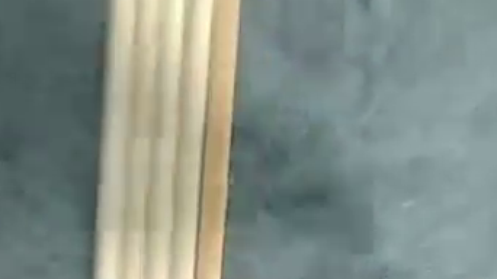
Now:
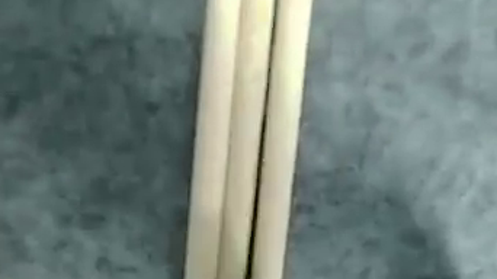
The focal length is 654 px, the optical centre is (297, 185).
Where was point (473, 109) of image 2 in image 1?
[303, 56]
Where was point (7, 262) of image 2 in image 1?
out of view
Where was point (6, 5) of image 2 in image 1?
out of view
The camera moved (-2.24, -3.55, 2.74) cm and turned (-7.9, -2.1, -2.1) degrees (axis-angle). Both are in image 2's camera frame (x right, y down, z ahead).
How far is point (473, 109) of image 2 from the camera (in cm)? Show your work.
Same point in image 1: (303, 56)
Lens distortion: small
With the camera's turn undone = (303, 56) rotated by (7.9, 2.1, 2.1) degrees = (334, -40)
Parallax in y = -40 - 109 = -149 px
Pixels from centre = -40 - 185 = -225 px
Depth = (focal length * move down - pixels from centre * move ahead) / parallax = (654 * (-3.55) - (-225) * 2.74) / (-149) = (-2321.7 - (-616.5)) / (-149) = -1705.2 / (-149) = 11.4 cm
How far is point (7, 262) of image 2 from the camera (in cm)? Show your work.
Same point in image 1: out of view, so can't triangulate
Depth by eye: about 12.1 cm
